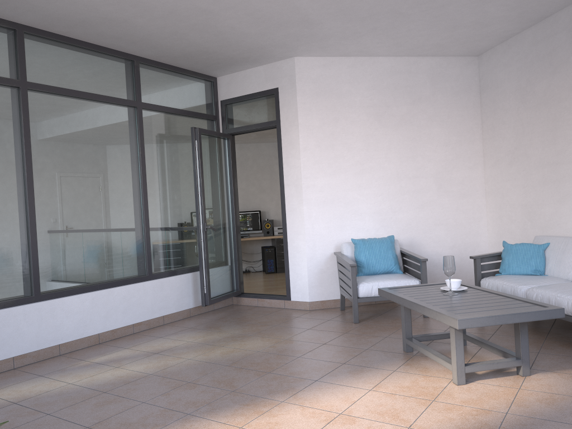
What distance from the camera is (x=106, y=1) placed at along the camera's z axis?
154 inches

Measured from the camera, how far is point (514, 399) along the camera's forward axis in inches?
113

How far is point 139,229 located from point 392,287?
2.72 meters

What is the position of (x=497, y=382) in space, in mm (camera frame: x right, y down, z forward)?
(1337, 1062, 3125)

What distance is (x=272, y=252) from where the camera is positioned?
9.92 meters

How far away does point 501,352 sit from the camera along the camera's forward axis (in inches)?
134

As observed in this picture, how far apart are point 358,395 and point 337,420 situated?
371 millimetres

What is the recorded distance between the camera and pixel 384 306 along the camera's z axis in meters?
5.65

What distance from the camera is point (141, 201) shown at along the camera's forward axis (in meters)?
5.27

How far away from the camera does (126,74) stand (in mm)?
5184

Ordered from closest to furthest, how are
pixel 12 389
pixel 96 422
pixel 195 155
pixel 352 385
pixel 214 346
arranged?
pixel 96 422, pixel 352 385, pixel 12 389, pixel 214 346, pixel 195 155

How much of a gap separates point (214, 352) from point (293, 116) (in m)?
2.83

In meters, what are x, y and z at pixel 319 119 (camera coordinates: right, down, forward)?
(0.39, -1.09, 5.69)

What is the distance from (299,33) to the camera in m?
4.89

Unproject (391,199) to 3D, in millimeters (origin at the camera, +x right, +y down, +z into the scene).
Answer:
(1244, -182, 5854)

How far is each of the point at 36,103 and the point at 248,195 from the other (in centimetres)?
622

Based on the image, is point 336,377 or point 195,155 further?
point 195,155

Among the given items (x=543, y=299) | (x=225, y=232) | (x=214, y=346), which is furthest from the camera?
(x=225, y=232)

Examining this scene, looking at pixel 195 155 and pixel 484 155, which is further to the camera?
pixel 484 155

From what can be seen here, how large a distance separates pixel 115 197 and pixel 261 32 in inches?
86.2

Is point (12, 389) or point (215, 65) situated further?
point (215, 65)

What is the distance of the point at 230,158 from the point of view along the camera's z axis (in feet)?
20.3

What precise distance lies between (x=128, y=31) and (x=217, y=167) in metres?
1.89
